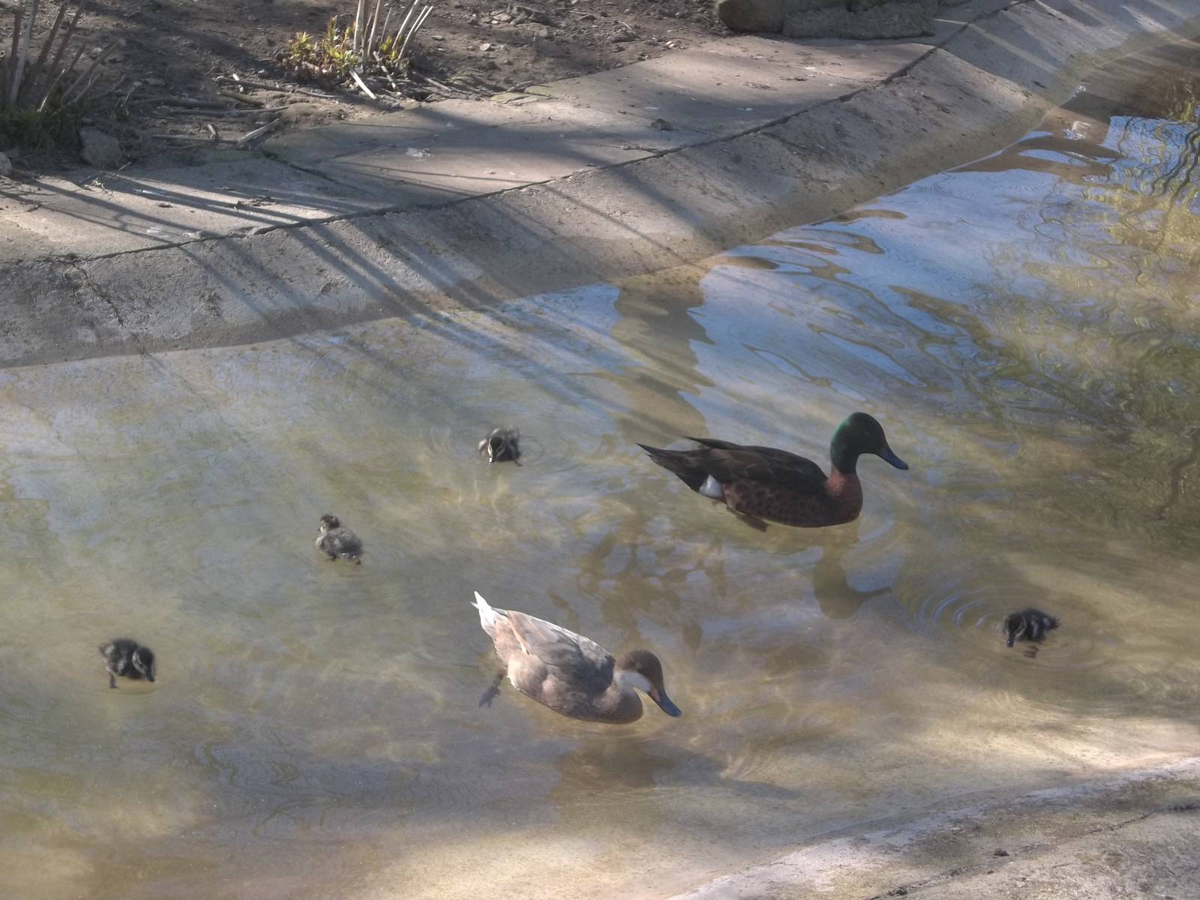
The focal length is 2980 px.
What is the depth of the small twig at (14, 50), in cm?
511.7
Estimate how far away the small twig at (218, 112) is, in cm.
517.3
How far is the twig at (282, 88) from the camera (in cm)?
531.9
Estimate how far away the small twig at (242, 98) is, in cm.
525.4
